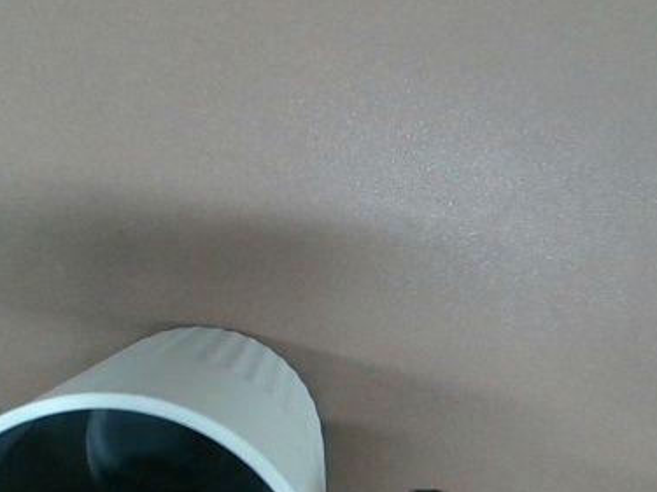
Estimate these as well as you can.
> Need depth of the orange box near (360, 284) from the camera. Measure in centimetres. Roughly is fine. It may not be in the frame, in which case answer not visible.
not visible
> How far from the camera would you say the spot at (165, 323) is in centimetres? Roughly is fine.
Depth: 20 cm.
> Point to the grey cup, then give the depth in centimetres. It may not be in the frame, in which case answer not visible.
(226, 379), 16 cm
> What distance is the spot at (226, 272) from the camera at in centimetres? Roughly is fine.
20 cm or so.
